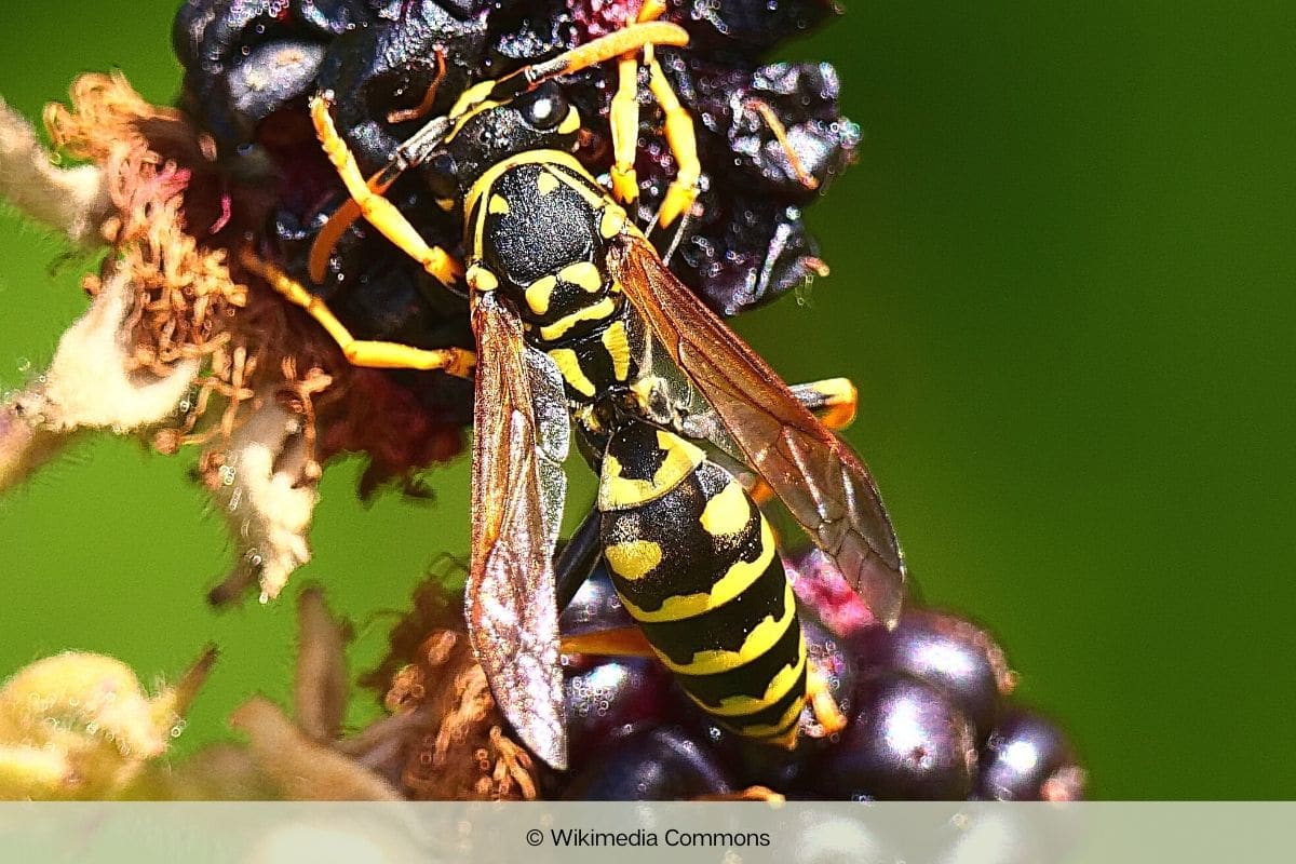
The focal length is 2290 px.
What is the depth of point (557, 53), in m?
0.051
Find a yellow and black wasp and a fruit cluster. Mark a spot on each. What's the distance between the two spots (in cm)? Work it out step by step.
Yellow and black wasp: pixel (618, 406), depth ≈ 5.3 cm
Fruit cluster: pixel (873, 684), depth ≈ 5.1 cm
Gap in the image plane ≈ 0.8 cm
Depth gap = 5.3 − 5.1 = 0.2 cm
Distance = √(gap in the image plane² + depth gap²) = √(0.8² + 0.2²) = 0.8 cm
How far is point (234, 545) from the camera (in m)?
0.053
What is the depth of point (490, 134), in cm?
5.2
